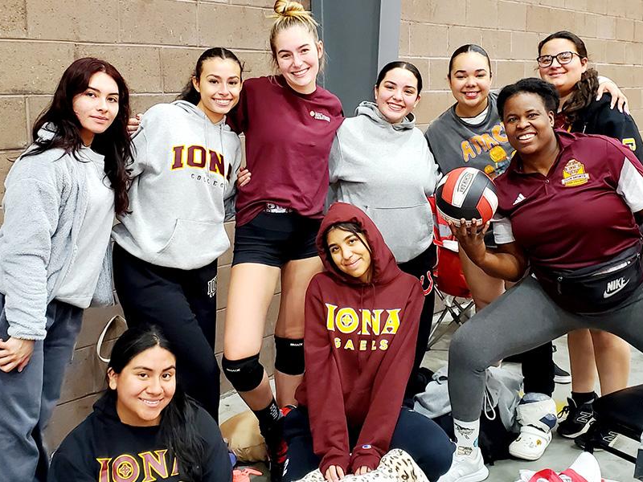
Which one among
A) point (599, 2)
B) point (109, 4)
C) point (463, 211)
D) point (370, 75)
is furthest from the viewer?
point (599, 2)

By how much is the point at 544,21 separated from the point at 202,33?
3.00 m

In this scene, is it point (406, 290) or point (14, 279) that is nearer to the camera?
point (14, 279)

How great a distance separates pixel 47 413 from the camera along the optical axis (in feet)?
7.51

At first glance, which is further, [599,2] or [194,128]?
[599,2]

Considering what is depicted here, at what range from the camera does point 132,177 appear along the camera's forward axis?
8.08ft

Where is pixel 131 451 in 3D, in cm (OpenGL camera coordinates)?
(-53, -59, -214)

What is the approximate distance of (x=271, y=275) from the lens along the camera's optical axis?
8.92 ft

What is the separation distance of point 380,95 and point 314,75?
27 centimetres

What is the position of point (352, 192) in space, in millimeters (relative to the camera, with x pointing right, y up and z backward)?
(114, 178, -2817)

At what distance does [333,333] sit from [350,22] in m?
1.74

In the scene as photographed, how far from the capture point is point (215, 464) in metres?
2.23

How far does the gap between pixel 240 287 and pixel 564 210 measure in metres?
1.13

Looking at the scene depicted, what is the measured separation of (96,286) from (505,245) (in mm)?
1409

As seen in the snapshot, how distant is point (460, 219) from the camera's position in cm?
251

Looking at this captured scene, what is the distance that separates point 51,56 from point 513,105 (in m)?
1.69

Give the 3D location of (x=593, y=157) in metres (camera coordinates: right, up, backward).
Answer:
(0.92, 0.28, -2.59)

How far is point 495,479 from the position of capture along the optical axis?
9.29 feet

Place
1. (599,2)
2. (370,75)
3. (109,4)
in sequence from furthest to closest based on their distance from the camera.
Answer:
1. (599,2)
2. (370,75)
3. (109,4)

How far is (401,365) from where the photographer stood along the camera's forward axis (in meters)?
2.52

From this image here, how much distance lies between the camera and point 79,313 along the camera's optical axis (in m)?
2.30

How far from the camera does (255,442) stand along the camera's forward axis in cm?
296

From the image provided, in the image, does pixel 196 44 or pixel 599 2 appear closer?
pixel 196 44
